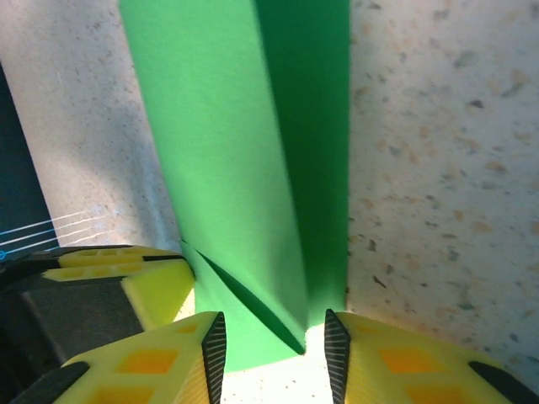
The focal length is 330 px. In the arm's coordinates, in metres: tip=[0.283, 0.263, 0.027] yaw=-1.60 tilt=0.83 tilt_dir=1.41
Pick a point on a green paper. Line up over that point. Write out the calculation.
Green paper: pixel (244, 77)
Spot straight below the gripper: (311, 304)
Error right in the image ≈ -0.023 m
Error up in the image ≈ 0.066 m
Image right, in the arm's axes = (cos(yaw), sin(yaw)) = (cos(-1.60), sin(-1.60)) = (-0.029, -1.000)
Image up, in the arm's axes = (-sin(yaw), cos(yaw)) = (1.000, -0.029)
Move = error right × image right + error up × image up = -0.023 × (-0.029, -1.000) + 0.066 × (1.000, -0.029) = (0.067, 0.021) m
Target = tip + move = (0.283, 0.263) + (0.067, 0.021) = (0.350, 0.284) m
Distance to move = √(0.067² + 0.021²) = 0.070 m
Lined up to begin with (within 0.02 m)? 0.070 ≥ 0.02, so no
